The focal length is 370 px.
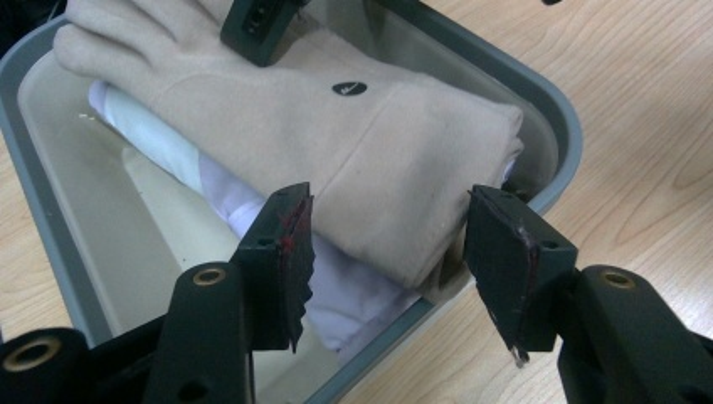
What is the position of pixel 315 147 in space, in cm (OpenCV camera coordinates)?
(-1.7, -2.2, 14.6)

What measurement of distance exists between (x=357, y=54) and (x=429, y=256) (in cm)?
11.2

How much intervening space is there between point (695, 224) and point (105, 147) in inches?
14.63

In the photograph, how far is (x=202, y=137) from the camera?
158mm

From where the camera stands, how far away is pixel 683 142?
0.215 meters

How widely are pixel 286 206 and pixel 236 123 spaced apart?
0.267 feet

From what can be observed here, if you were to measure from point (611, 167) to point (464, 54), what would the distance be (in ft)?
0.404

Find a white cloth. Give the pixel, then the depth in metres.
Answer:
(227, 197), 0.171 metres

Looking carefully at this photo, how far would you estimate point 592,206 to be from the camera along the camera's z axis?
20.7 centimetres

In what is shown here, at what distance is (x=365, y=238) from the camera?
0.131 meters

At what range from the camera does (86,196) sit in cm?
19.4

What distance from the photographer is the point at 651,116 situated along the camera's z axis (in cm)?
22.6

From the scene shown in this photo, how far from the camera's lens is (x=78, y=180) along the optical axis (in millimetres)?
199

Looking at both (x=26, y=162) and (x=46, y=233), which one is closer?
(x=46, y=233)

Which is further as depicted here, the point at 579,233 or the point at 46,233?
the point at 579,233

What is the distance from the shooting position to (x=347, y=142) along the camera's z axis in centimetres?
14.3

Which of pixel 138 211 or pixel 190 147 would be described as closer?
pixel 190 147

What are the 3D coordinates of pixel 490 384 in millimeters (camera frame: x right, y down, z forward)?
(64, 88, 175)
